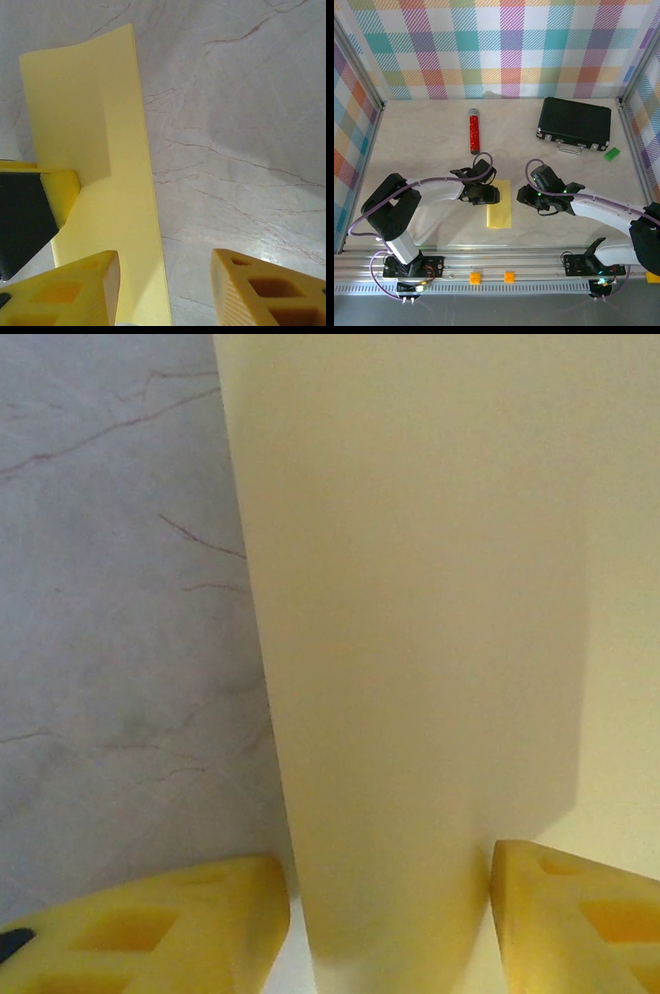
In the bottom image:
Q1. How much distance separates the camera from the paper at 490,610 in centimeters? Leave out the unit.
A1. 8.9

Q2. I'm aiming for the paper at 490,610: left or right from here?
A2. right

